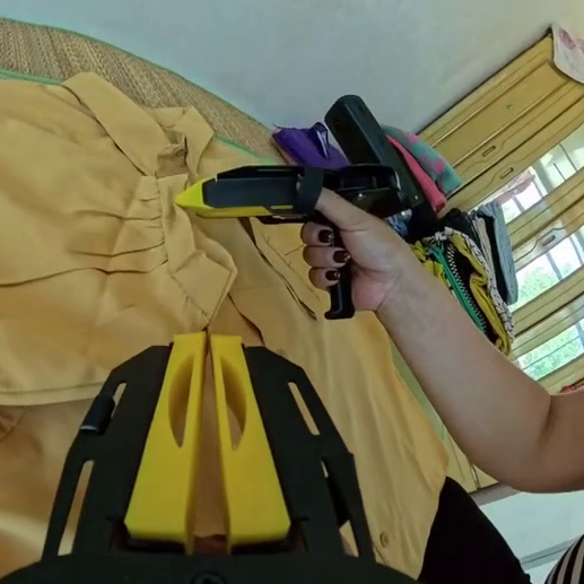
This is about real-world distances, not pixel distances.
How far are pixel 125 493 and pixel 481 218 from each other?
1764 millimetres

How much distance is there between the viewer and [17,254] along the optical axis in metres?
0.169

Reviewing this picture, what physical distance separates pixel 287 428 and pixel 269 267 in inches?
14.98

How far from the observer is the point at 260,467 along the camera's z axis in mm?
69

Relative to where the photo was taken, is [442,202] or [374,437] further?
[442,202]

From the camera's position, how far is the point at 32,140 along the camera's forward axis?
9.15 inches

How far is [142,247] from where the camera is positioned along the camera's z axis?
0.911 feet

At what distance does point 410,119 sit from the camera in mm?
1750

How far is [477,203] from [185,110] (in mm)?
1806

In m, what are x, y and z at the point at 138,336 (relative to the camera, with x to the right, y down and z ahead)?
(-0.115, 0.031, 0.217)

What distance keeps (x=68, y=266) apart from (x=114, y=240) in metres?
0.061

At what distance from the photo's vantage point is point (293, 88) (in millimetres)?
1106

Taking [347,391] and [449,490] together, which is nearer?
[347,391]

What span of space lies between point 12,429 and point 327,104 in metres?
1.501

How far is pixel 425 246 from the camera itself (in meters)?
1.114

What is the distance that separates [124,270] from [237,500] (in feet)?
0.779

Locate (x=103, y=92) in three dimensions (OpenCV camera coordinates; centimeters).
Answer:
(-23.0, -28.5, 33.6)

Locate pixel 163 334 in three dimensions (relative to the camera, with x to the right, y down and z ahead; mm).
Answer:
(-101, 32, 234)

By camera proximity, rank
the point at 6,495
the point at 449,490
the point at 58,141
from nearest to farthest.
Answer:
the point at 6,495, the point at 58,141, the point at 449,490

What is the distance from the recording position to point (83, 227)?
0.764 feet

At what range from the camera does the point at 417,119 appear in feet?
5.877

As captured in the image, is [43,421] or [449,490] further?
[449,490]

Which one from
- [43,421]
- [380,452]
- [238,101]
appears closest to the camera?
[43,421]
